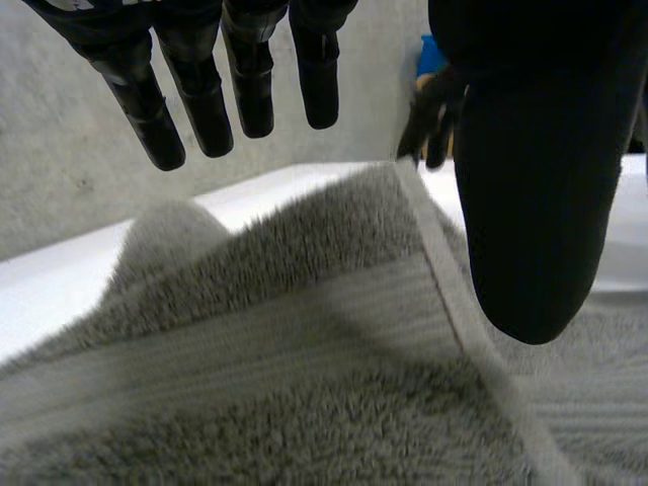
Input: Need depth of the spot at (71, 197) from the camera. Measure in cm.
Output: About 60.8 centimetres from the camera.
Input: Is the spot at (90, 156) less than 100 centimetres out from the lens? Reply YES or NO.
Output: YES
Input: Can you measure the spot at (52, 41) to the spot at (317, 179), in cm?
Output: Close to 43.6 centimetres.
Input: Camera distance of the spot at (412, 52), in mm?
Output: Close to 1231 millimetres.
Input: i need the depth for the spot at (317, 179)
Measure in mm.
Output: I'd estimate 680 millimetres.
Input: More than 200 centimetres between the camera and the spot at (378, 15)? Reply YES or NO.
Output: NO
